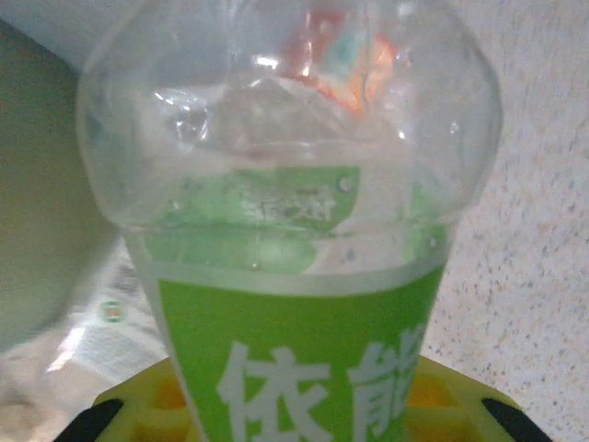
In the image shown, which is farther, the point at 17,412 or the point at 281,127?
the point at 17,412

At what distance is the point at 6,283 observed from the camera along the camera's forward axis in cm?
15.9

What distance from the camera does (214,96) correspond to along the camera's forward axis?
235mm

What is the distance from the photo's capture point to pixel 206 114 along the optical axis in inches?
9.21

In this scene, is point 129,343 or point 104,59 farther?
point 104,59

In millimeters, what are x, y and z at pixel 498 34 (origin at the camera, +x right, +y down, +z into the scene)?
(128, -120, 225)

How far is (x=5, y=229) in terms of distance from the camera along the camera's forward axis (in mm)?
150

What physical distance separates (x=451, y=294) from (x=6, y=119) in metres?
0.26

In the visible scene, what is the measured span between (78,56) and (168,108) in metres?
0.08

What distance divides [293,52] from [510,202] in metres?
0.17

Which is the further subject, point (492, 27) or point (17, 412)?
point (17, 412)

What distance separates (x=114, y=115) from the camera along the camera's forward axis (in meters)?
0.23

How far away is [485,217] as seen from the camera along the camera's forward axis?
0.23m

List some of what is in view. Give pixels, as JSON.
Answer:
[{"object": "green-labelled clear bottle", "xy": [294, 230]}]

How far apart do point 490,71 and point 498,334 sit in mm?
170

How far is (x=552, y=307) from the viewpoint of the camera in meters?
0.23

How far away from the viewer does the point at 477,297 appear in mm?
234

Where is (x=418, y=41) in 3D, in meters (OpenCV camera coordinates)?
(0.078, -0.117, 0.228)
